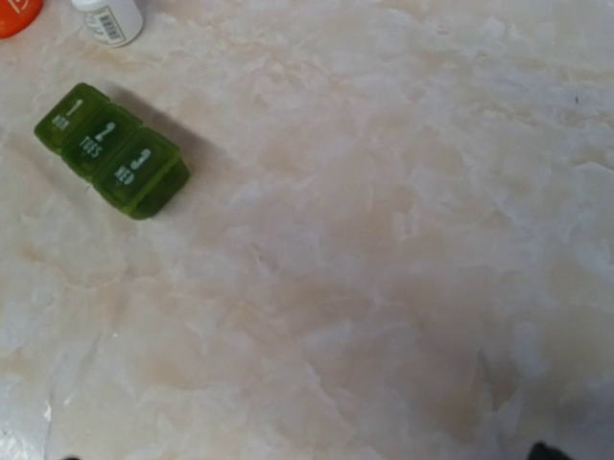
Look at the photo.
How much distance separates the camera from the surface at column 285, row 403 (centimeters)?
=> 20cm.
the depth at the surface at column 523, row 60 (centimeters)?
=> 26cm.
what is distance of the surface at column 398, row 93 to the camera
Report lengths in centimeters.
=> 26cm.
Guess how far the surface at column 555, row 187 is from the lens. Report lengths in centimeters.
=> 23cm.
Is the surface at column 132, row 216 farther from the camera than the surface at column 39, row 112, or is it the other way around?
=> The surface at column 39, row 112.
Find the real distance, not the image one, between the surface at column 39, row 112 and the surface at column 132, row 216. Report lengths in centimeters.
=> 12cm.
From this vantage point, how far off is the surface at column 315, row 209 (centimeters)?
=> 24cm.
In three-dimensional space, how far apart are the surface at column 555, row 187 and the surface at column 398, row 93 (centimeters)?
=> 10cm.
